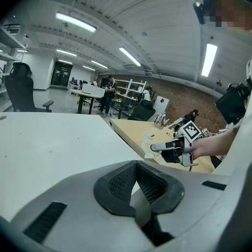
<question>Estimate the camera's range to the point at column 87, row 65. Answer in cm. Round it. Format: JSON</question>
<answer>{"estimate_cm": 433}</answer>
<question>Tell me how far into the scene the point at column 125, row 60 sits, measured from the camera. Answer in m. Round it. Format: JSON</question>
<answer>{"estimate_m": 3.22}</answer>
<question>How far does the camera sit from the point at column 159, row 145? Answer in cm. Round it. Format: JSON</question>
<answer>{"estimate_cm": 24}</answer>
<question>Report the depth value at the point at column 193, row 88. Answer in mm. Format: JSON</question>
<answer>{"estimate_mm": 2269}</answer>
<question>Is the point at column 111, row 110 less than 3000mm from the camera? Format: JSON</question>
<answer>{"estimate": false}</answer>
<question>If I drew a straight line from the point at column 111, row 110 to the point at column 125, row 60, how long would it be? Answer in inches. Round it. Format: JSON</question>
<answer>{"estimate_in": 112}</answer>
